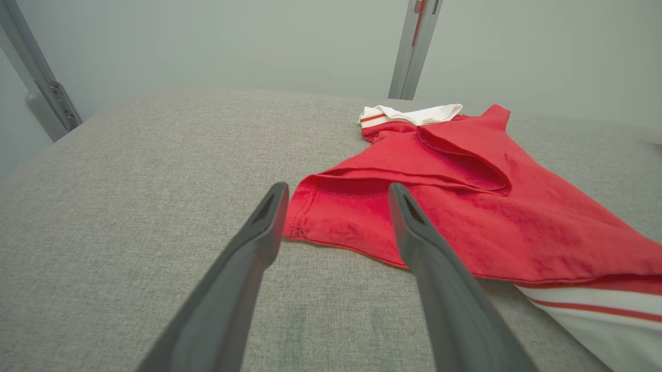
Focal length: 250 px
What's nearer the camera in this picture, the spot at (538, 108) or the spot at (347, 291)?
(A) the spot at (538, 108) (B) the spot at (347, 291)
(B)
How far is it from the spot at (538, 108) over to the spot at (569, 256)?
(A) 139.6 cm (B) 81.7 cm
(B)
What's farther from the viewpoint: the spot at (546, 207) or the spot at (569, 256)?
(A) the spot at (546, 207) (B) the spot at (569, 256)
(A)
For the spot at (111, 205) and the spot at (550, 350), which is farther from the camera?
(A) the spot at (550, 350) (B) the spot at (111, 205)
(B)
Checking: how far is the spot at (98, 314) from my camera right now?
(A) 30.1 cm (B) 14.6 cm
(B)
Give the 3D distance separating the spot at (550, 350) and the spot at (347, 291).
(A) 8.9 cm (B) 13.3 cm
(B)
